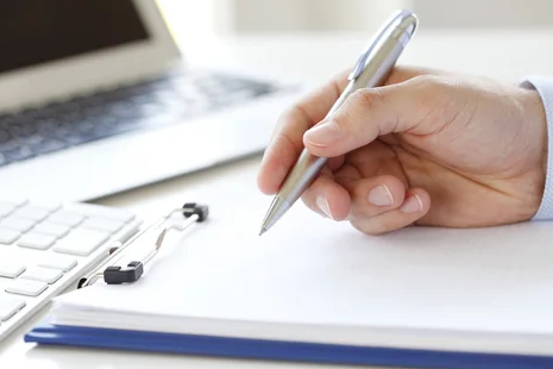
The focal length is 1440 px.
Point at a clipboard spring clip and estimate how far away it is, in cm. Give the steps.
Pixel: (138, 264)
Edge pixels: (79, 288), (206, 205)
Size in pixels = √((206 - 79)² + (288 - 205)²) = 152 px
Physical size ≈ 6.4 cm
Depth = focal length · physical size / size in pixels = 1440 · 6.4 / 152 = 60.6 cm
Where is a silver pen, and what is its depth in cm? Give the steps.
Pixel: (357, 79)
Edge pixels: (262, 233), (409, 12)
Size in pixels = √((409 - 262)² + (233 - 12)²) = 265 px
Physical size ≈ 13.2 cm
Depth = focal length · physical size / size in pixels = 1440 · 13.2 / 265 = 71.7 cm
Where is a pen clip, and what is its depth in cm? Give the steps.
Pixel: (374, 43)
Edge pixels: (349, 79), (401, 10)
Size in pixels = √((401 - 349)² + (79 - 10)²) = 86 px
Physical size ≈ 4.3 cm
Depth = focal length · physical size / size in pixels = 1440 · 4.3 / 86 = 72.0 cm
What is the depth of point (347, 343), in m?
0.564
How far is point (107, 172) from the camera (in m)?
0.774
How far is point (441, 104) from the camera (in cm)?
66.5
